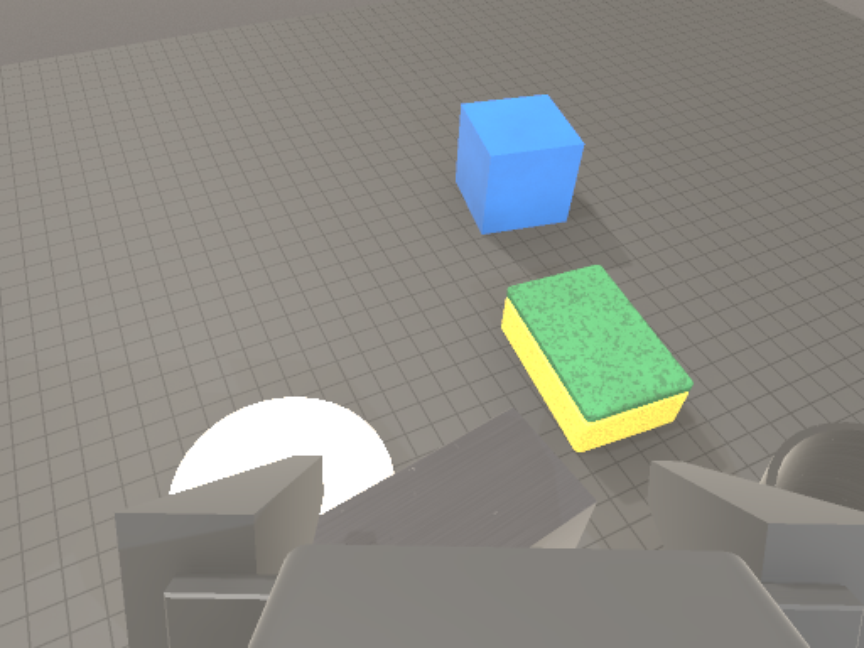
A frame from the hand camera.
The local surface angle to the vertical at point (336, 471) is 90°.
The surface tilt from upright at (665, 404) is 1°.
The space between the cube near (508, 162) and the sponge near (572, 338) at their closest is 7.6 cm.
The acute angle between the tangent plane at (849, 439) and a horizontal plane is 83°.
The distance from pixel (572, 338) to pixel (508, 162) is 12.7 cm.
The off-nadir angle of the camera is 42°.
